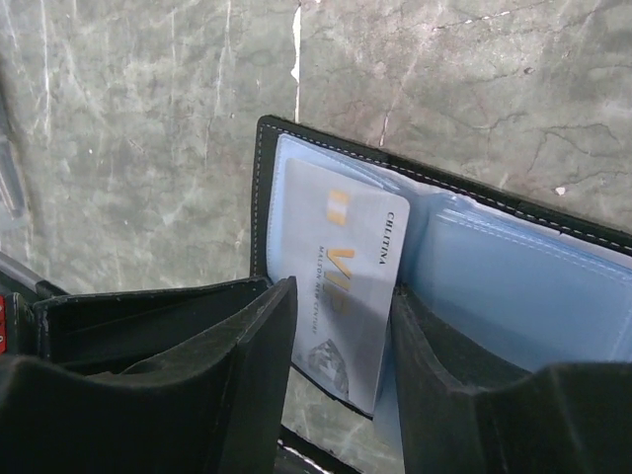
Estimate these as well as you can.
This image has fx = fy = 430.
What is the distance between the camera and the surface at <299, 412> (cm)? 21.0 cm
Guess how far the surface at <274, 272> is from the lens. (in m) 0.174 m
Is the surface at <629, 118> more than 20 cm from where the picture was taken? no
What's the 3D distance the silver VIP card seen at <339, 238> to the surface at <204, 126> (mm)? 84 mm
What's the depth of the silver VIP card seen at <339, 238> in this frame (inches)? 5.8 in
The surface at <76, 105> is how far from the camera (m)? 0.248 m
